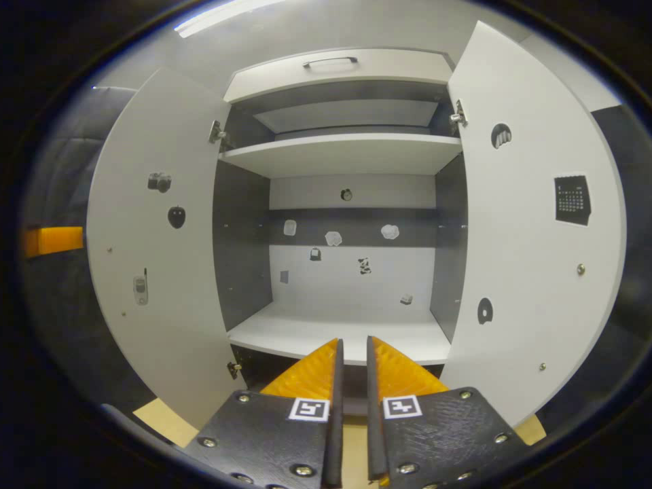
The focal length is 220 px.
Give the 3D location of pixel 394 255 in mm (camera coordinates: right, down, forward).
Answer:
(194, 34, 594)

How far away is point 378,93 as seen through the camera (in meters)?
0.365

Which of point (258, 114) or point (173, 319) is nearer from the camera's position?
point (173, 319)

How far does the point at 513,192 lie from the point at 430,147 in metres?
0.217

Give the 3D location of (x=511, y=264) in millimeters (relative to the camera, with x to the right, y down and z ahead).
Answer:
(196, 23, 169)

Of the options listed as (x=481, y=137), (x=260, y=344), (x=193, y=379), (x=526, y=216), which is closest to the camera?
(x=526, y=216)

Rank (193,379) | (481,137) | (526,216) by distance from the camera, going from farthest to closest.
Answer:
(193,379) > (481,137) > (526,216)

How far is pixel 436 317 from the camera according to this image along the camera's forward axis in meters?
0.507

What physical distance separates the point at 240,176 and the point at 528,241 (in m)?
0.563

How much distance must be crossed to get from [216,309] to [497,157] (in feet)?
1.823

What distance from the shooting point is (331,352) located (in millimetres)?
120

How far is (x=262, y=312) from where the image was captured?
23.22 inches

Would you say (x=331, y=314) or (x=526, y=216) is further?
(x=331, y=314)

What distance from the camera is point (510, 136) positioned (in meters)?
0.141

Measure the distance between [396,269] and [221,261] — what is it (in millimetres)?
464

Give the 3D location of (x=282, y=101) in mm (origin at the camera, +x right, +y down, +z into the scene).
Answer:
(-118, -386, 408)

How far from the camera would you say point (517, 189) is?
152mm

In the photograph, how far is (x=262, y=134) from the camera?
0.550 meters

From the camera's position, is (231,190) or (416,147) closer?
(416,147)

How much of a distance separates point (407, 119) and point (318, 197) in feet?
1.238

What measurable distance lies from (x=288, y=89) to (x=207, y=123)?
0.189 m

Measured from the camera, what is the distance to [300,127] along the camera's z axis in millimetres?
589

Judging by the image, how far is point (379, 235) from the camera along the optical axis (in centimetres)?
59.6
